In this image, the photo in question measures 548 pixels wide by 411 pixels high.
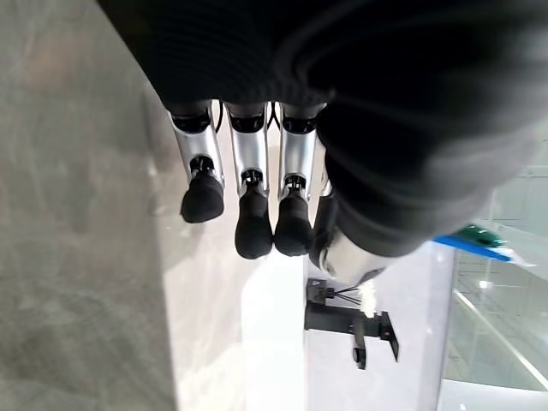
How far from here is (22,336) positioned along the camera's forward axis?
0.573ft

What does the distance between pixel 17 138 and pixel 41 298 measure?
94mm

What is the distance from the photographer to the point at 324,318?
543 millimetres

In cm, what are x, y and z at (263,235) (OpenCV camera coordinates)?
(-0.8, 0.7, 13.0)

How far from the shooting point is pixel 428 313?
59.1cm

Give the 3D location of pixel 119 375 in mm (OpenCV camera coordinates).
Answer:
(-98, 95, 166)

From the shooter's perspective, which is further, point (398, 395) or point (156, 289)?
point (398, 395)

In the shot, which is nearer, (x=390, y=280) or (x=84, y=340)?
(x=84, y=340)

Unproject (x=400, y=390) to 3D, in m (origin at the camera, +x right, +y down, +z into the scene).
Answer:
(0.292, 0.407, 0.646)

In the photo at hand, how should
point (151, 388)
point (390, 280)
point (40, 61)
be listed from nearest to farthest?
point (40, 61), point (151, 388), point (390, 280)

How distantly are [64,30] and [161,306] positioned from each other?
0.469 feet

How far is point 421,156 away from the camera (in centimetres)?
5.1

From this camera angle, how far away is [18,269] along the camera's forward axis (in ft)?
0.530

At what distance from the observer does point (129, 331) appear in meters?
0.156

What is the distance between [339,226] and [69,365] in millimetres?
197

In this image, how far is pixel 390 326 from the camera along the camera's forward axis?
514 mm

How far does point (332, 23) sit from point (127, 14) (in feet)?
0.127

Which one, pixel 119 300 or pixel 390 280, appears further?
pixel 390 280

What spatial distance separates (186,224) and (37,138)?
0.289 feet

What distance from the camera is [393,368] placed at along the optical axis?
636 millimetres

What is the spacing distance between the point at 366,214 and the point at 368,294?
0.532 m

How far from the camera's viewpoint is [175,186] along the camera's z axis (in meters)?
0.131

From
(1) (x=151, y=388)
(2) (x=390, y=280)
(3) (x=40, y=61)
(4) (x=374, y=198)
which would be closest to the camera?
(4) (x=374, y=198)
